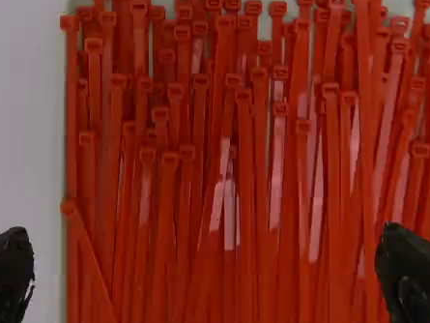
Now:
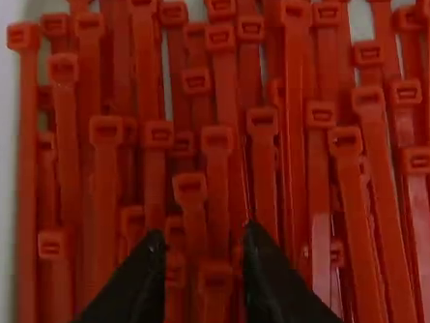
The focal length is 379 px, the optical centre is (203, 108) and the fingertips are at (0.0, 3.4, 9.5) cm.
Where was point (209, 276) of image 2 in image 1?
[167, 157]
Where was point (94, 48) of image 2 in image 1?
[110, 32]
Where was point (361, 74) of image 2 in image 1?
[260, 58]
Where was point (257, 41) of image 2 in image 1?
[203, 35]
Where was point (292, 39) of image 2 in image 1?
[221, 38]
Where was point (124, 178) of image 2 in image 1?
[125, 106]
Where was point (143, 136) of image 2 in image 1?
[136, 85]
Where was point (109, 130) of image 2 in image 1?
[119, 81]
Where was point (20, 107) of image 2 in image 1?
[67, 64]
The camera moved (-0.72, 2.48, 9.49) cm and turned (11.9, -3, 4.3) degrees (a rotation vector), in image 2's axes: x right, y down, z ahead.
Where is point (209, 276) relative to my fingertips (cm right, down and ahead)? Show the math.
In image 1: (167, 157)
Lens distortion: small
Corrected for the turn = (167, 157) rotated by (-11.9, 3, -4.3) degrees = (193, 242)
Disparity in y = 242 − 276 = -34 px
Pixels from centre = 242 − 108 = 134 px
Depth = (focal length × move down − pixels from centre × move ahead) ÷ disparity = (379 × 2.48 − 134 × 9.49) ÷ (-34) = (939.92 − 1271.66) ÷ (-34) = -331.74 ÷ (-34) = 9.8 cm
Right of the camera = (x − centre x) × depth ÷ focal length = (209 − 203) × 9.8 ÷ 379 = 0.2 cm
Down from the camera = (y − centre y) × depth ÷ focal length = (276 − 108) × 9.8 ÷ 379 = 4.3 cm
From the fingertips = (right, down, depth) − fingertips = (0.2, 4.3, 9.8) − (0.0, 3.4, 9.5) = (0.2, 0.9, 0.3) cm
Between the fingers? yes
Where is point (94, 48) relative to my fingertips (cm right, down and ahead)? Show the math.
In image 1: (110, 32)
Lens distortion: small
Corrected for the turn = (110, 32) rotated by (-11.9, 3, -4.3) degrees = (130, 118)
Disparity in y = 118 − 48 = 70 px
Pixels from centre = 118 − 108 = 10 px
Depth = (focal length × move down − pixels from centre × move ahead) ÷ disparity = (379 × 2.48 − 10 × 9.49) ÷ 70 = (939.92 − 94.9) ÷ 70 = 845.02 ÷ 70 = 12.1 cm
Right of the camera = (x − centre x) × depth ÷ focal length = (94 − 203) × 12.1 ÷ 379 = -3.5 cm
Down from the camera = (y − centre y) × depth ÷ focal length = (48 − 108) × 12.1 ÷ 379 = -1.9 cm
From the fingertips = (right, down, depth) − fingertips = (-3.5, -1.9, 12.1) − (0.0, 3.4, 9.5) = (-3.5, -5.3, 2.6) cm
Between the fingers? no
